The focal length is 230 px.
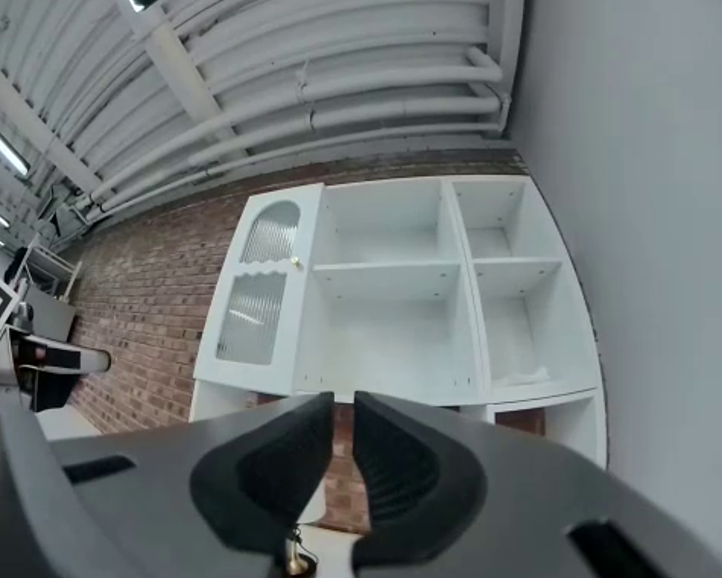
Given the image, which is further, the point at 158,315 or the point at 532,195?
the point at 158,315

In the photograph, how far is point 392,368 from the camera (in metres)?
0.70

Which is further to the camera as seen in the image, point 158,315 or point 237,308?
point 158,315

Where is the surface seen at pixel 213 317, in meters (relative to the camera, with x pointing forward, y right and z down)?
(0.577, -0.418, 0.084)

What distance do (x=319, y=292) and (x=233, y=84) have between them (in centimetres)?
162.5

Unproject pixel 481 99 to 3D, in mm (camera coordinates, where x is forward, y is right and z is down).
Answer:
(897, 632, -956)

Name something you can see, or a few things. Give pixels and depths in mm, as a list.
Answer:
- brick wall [151,295]: 1114 mm

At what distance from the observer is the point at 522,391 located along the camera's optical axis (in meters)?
0.41

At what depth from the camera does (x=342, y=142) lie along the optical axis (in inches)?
46.85

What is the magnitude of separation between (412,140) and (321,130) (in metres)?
0.57

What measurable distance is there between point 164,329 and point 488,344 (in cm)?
149.5

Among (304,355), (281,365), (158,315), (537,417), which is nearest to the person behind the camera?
(281,365)

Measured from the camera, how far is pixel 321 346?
0.66 m

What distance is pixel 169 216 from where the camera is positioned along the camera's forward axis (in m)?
1.45

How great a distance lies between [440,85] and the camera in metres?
1.07

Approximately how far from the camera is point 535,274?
57.4 cm

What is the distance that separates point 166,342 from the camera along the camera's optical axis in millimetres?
952

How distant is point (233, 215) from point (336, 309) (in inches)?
39.26
